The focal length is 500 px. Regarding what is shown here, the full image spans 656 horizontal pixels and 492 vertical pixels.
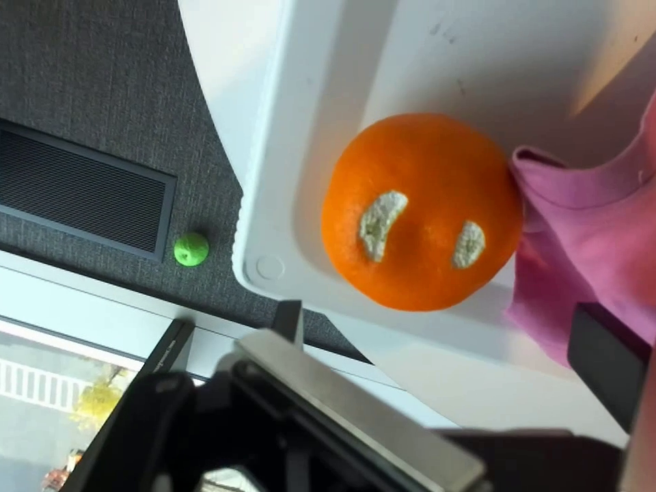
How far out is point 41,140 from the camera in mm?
1196

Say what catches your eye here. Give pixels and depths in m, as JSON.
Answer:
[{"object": "dark carpet", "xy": [110, 89], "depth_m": 1.127}, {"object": "floor vent", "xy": [83, 188], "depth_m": 1.238}]

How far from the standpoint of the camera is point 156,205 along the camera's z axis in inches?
48.63

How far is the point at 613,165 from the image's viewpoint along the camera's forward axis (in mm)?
148

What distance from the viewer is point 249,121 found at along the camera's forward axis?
37.1 cm

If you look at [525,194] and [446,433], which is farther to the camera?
[525,194]

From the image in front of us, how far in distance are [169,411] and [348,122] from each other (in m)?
0.149

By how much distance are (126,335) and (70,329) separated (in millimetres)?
159

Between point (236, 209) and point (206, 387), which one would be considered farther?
point (236, 209)

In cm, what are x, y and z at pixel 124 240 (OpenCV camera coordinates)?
(-51.4, -1.3, 128.7)

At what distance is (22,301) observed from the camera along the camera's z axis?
139.0cm

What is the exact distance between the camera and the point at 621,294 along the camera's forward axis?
0.553 ft

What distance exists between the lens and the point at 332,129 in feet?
0.697

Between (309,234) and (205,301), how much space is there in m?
1.164

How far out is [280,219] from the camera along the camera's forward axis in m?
0.229

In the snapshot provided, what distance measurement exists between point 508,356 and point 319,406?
0.191 meters

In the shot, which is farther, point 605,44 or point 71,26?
point 71,26

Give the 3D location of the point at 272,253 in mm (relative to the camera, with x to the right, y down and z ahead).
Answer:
(-26, 4, 236)
